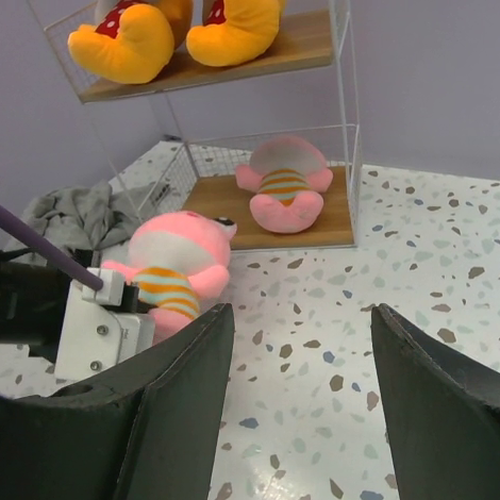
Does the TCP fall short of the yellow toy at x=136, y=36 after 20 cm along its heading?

yes

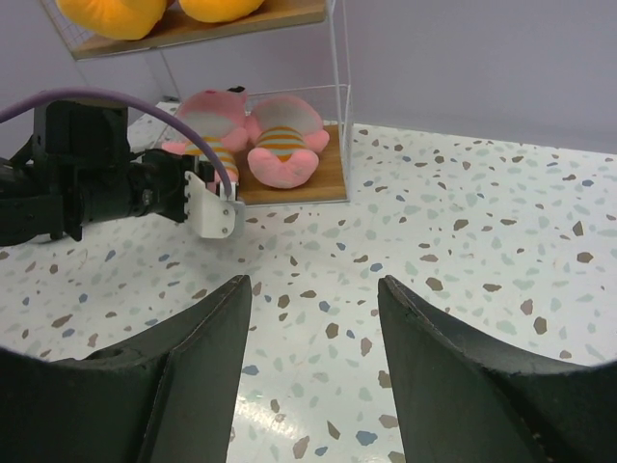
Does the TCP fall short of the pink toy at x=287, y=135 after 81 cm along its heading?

no

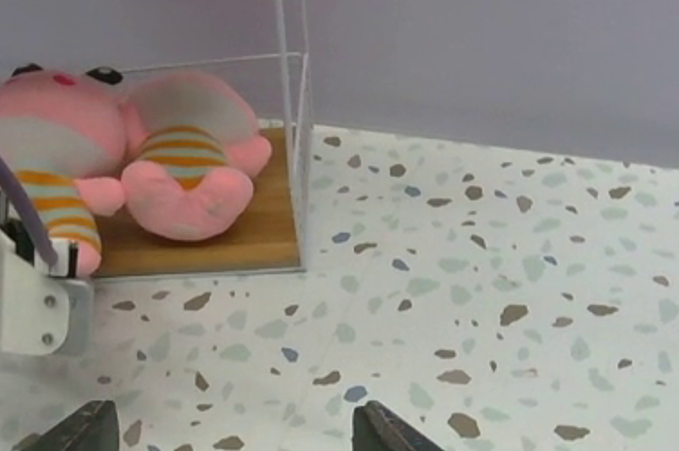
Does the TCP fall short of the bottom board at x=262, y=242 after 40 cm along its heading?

no

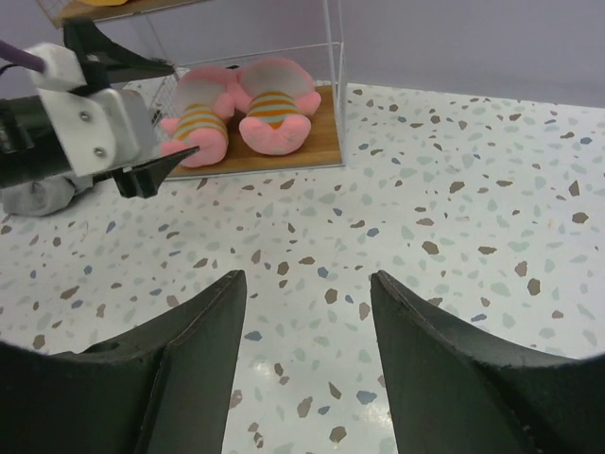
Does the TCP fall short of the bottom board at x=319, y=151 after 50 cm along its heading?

no

